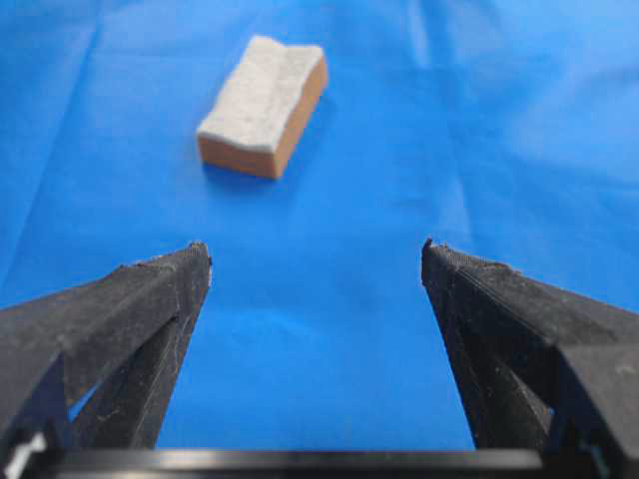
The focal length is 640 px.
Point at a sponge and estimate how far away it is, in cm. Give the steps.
Pixel: (250, 134)
Opposite edges: (224, 85), (305, 126)
Apparent span = sqrt((305 - 224)^2 + (126 - 85)^2) = 91 px
Physical span ≈ 6.2 cm
Depth = focal length * physical span / apparent span = 640 * 6.2 / 91 = 43.6 cm
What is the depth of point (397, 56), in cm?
49.5
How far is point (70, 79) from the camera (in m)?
0.476
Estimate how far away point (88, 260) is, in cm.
38.1
